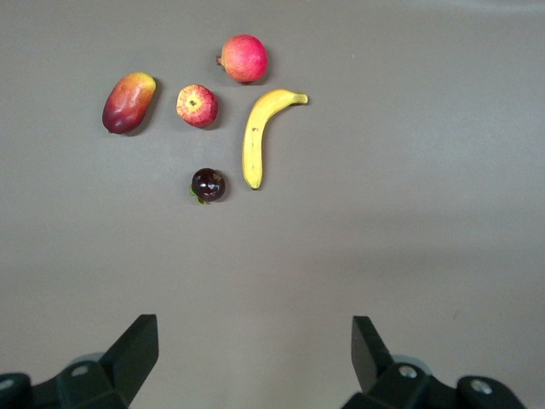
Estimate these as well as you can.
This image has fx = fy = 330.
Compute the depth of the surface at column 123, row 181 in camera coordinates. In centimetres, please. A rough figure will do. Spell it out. sixty-three centimetres
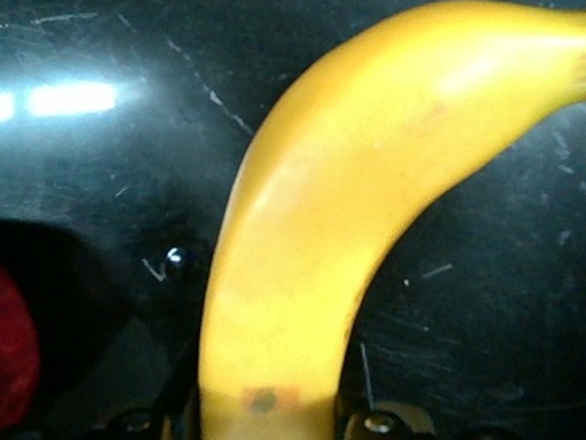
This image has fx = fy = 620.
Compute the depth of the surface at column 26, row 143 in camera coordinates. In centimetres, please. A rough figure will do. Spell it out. seventeen centimetres
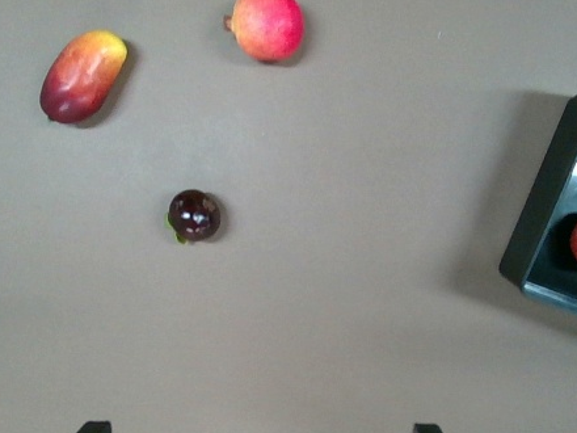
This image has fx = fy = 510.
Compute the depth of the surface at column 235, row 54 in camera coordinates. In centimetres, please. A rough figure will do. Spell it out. sixty-two centimetres
